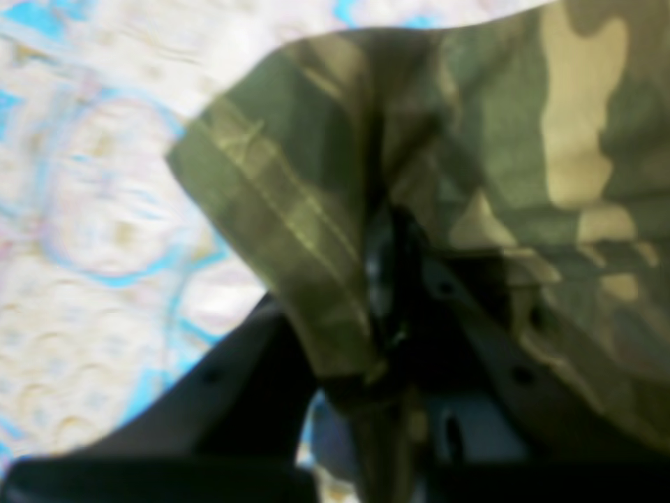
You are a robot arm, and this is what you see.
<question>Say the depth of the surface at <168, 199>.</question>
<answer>17.1 centimeters</answer>
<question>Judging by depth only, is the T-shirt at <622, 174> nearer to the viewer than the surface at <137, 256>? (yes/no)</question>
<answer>yes</answer>
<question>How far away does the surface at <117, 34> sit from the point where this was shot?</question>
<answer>18.2 centimeters</answer>
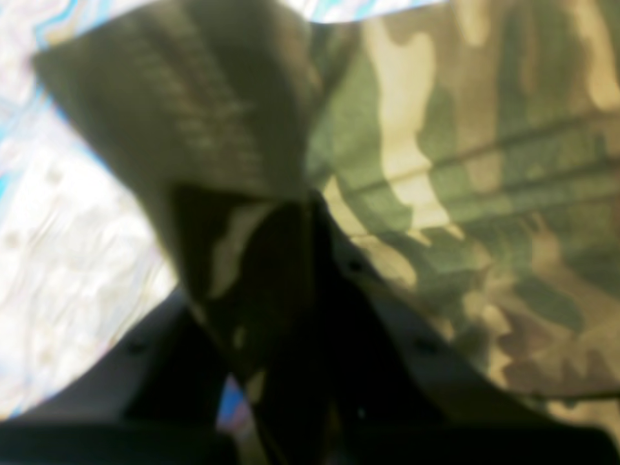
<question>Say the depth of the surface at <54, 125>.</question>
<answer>14.8 centimeters</answer>
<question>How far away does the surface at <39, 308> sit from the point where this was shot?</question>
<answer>14.6 centimeters</answer>
